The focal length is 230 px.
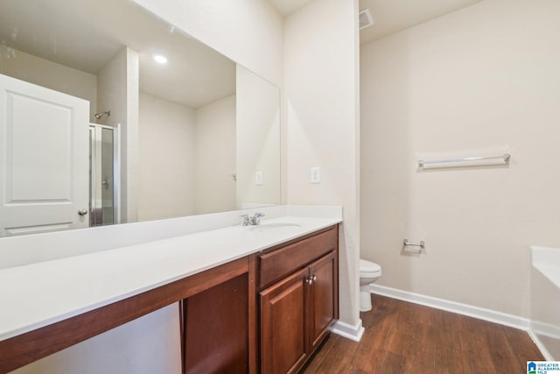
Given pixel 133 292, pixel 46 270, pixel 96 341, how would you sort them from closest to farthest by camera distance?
pixel 133 292
pixel 46 270
pixel 96 341

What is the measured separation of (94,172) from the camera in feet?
2.96

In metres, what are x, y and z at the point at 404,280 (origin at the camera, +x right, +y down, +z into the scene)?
(1.18, 0.88, 2.13)

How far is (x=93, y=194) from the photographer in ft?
2.95

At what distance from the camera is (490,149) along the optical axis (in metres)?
1.78

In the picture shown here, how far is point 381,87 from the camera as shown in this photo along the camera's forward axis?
226 centimetres

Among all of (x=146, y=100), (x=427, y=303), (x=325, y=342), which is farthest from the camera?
(x=427, y=303)

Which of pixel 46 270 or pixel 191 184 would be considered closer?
pixel 46 270

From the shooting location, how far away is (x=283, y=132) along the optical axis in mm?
1951

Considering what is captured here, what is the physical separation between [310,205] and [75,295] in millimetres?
1474

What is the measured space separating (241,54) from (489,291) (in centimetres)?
259

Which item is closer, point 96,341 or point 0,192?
point 0,192

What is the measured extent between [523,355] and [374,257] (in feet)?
3.62

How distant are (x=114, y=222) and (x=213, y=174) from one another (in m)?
0.58

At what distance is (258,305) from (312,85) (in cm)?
160

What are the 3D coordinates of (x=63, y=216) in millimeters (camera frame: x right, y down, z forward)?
(-798, 110, 831)

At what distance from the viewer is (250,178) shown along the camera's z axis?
1.69m

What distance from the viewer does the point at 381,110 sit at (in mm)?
2260

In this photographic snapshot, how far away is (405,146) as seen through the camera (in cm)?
213

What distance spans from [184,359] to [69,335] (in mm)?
813

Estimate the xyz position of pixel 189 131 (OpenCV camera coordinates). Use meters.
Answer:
(-0.51, -0.31, 1.28)

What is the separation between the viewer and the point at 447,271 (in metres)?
1.94

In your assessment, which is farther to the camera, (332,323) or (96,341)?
(332,323)
